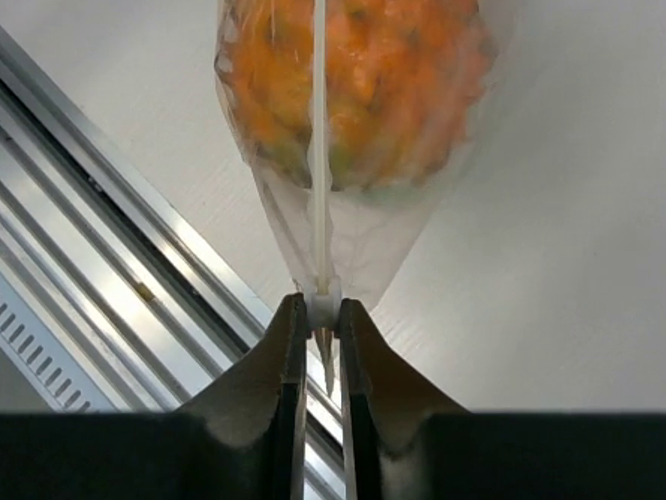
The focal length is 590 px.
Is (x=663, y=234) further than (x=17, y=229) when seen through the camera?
No

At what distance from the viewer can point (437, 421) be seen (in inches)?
1.51

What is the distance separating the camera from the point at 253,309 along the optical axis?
0.398m

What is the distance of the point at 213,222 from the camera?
40.2 centimetres

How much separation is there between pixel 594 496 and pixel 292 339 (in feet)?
0.274

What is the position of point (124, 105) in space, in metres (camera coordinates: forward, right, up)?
(0.413, -0.148, 0.103)

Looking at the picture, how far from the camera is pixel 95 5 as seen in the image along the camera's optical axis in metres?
0.416

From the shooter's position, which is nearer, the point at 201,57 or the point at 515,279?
the point at 515,279

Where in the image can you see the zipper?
[318, 125]

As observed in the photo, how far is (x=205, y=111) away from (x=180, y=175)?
48 millimetres

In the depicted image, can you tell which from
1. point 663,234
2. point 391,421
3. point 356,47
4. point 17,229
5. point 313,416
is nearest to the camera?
point 391,421

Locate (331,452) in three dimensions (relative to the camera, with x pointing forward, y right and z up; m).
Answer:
(0.390, -0.001, -0.134)

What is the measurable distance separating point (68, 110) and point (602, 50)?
1.196ft

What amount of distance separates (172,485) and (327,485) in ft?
1.248

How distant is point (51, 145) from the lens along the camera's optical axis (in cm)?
42.8

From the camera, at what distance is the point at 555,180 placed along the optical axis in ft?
1.168

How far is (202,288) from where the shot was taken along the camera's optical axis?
1.328 feet

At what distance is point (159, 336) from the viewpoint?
41.1cm
